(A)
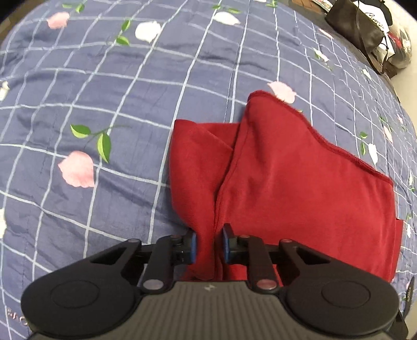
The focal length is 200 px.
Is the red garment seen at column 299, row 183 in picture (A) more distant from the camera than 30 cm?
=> No
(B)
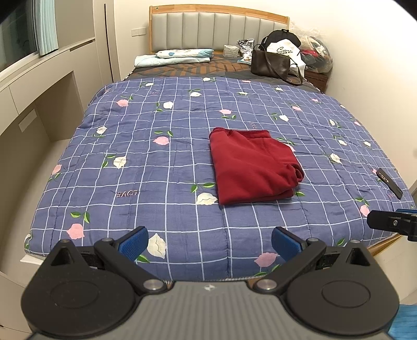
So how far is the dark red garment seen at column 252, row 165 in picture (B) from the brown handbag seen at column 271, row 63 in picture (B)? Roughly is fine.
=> Approximately 110 cm
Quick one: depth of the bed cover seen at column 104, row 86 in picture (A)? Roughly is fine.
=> Approximately 20 cm
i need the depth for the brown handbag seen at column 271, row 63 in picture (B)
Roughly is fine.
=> Approximately 114 cm
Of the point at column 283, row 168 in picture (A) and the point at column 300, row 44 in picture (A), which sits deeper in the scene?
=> The point at column 300, row 44 in picture (A)
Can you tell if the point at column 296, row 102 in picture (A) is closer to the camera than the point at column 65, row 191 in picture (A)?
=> No
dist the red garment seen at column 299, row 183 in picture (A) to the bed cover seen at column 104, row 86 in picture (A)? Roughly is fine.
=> Approximately 26 cm
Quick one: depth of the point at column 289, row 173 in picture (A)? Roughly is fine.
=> Approximately 19 cm
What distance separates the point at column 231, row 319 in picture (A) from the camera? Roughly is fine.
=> Approximately 4 cm
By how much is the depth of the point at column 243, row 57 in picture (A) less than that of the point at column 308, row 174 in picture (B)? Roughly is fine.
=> 27 cm
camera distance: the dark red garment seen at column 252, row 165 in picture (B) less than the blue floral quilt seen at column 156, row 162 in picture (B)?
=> Yes
